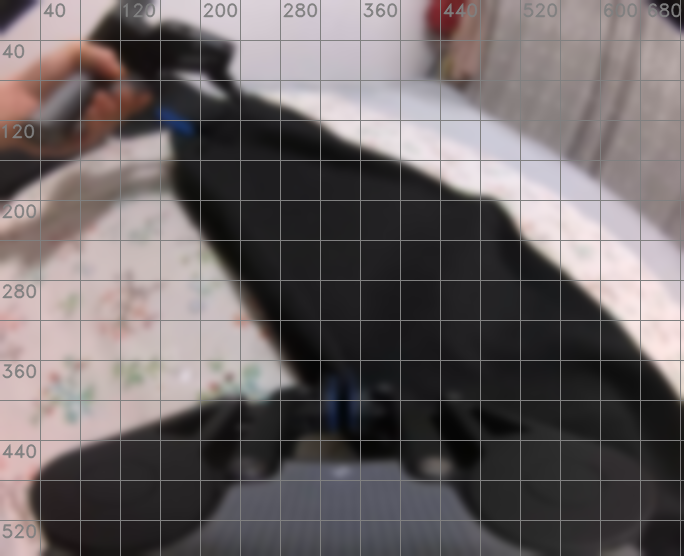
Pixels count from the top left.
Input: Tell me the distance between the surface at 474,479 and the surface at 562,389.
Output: Going straight from the surface at 474,479 to the surface at 562,389 covers 131 mm.
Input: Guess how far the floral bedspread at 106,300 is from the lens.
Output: Seen from the camera, the floral bedspread at 106,300 lies at a depth of 140 mm.
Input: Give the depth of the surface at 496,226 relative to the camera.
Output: From the lens, the surface at 496,226 is about 257 mm away.
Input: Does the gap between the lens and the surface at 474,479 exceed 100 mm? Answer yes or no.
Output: No
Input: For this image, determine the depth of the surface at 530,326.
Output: In this image, the depth of the surface at 530,326 is roughly 169 mm.
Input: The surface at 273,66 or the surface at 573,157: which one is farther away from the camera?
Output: Given the surface at 273,66 and the surface at 573,157, the farther one from the lens is the surface at 573,157.
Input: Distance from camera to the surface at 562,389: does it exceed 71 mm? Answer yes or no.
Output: Yes
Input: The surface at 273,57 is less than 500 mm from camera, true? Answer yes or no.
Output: No
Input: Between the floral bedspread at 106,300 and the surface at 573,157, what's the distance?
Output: The floral bedspread at 106,300 and the surface at 573,157 sit about 2284 mm from each other.
